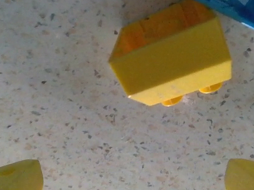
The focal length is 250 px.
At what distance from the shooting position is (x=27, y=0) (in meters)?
0.093

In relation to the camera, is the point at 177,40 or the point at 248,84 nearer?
the point at 177,40

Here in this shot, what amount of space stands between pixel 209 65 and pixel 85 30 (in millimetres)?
53

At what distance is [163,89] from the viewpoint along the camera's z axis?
0.075 meters

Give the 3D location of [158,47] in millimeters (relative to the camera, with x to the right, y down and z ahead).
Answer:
(8, -13, 65)

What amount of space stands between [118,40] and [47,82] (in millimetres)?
47

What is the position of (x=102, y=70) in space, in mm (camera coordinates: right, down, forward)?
(-11, -11, 106)

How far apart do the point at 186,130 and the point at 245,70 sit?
4.0 cm

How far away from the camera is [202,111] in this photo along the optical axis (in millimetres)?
112

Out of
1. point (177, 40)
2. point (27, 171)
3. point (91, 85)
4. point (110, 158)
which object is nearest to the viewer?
point (177, 40)

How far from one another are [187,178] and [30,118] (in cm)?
9.0

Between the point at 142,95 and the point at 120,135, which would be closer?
the point at 142,95

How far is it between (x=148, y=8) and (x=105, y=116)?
5.6cm

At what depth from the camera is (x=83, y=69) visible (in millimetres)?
107

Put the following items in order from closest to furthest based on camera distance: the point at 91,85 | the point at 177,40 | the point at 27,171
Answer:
the point at 177,40 → the point at 27,171 → the point at 91,85

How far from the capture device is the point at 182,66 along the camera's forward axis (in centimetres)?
6.7

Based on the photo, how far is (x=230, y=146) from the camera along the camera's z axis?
0.400ft

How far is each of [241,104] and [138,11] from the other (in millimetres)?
61

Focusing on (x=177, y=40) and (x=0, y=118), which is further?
(x=0, y=118)

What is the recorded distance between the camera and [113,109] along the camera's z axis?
11.7cm

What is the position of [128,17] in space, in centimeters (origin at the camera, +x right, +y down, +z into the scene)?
(0.1, -3.0, 9.2)

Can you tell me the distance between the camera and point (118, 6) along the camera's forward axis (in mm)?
90

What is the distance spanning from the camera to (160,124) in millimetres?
119
